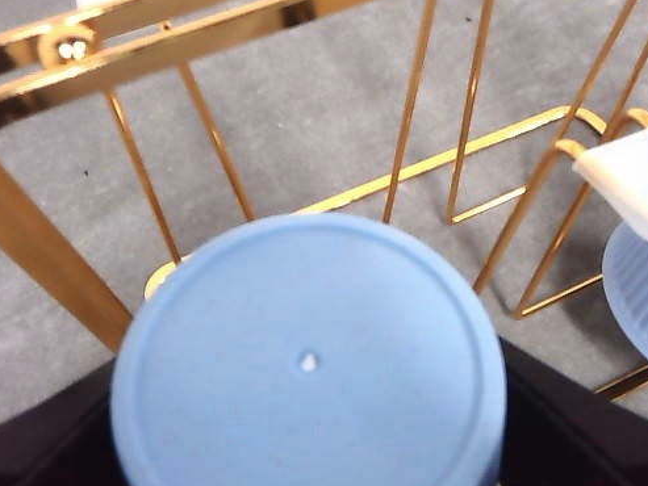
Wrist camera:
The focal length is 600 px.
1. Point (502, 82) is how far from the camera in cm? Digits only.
32.7
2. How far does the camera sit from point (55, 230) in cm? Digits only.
11.6
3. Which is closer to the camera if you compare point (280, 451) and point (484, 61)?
point (280, 451)
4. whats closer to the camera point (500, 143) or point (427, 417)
point (427, 417)
